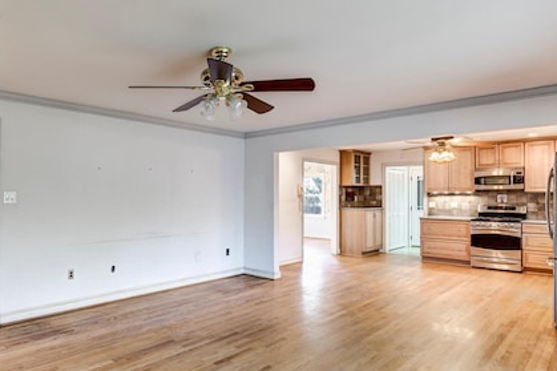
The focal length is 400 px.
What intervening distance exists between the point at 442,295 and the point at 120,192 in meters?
4.51

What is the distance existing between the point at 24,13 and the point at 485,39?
3047 mm

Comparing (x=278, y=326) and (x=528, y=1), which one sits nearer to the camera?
(x=528, y=1)

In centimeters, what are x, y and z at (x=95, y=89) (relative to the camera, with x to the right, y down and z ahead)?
(-190, -99, 388)

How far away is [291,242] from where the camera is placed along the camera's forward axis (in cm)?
797

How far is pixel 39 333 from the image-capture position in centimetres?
366

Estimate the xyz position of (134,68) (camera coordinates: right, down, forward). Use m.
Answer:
(-1.24, -1.00, 3.27)

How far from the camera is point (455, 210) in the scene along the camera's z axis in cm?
874

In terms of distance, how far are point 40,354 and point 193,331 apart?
140 centimetres

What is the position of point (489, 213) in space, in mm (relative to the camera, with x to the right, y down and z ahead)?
(4023, 544, 8324)

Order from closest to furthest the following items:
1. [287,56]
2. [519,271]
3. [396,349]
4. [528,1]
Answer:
[528,1], [287,56], [396,349], [519,271]

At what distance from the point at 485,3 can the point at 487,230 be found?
20.4ft

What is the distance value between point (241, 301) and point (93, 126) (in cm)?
290

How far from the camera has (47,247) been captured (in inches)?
165

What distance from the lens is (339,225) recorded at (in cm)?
913

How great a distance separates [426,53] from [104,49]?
2448 millimetres

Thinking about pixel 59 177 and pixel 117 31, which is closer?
pixel 117 31

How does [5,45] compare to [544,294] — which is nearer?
[5,45]

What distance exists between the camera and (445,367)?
11.0ft

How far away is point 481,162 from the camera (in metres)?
8.09

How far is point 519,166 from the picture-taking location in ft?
25.5

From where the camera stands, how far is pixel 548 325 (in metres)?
4.61

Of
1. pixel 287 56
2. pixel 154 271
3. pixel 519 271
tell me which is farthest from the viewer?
pixel 519 271
